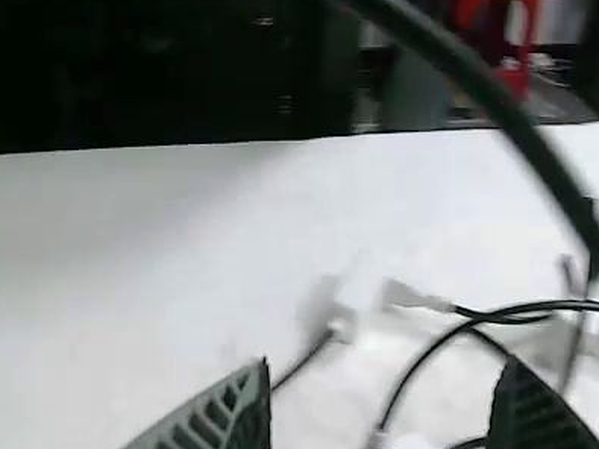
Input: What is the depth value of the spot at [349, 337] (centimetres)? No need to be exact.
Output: Approx. 36 cm
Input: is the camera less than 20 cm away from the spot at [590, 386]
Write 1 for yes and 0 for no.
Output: 0
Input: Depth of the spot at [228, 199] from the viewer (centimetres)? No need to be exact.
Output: Approx. 48 cm
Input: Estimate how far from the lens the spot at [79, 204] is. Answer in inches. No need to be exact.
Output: Approx. 18 in
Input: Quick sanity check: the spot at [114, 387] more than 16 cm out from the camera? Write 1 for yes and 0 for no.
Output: 1
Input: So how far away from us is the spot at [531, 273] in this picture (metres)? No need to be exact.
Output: Approx. 0.42 m
